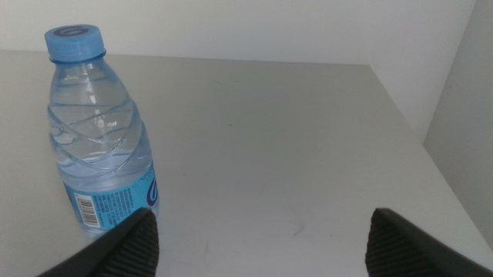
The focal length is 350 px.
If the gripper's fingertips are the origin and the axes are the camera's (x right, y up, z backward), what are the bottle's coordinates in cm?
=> -10.1, 3.4, -10.4
